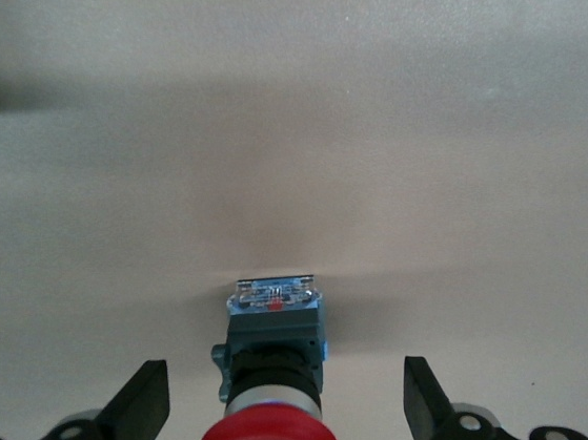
- distance camera to pixel <330, 109> (cm): 15
- range pixel <261, 281> to pixel <173, 314> (cm): 4
- sensor-to-pixel <291, 169> distance (cm): 15
- 3D distance between pixel <256, 277> and pixel <291, 169> (cm): 5
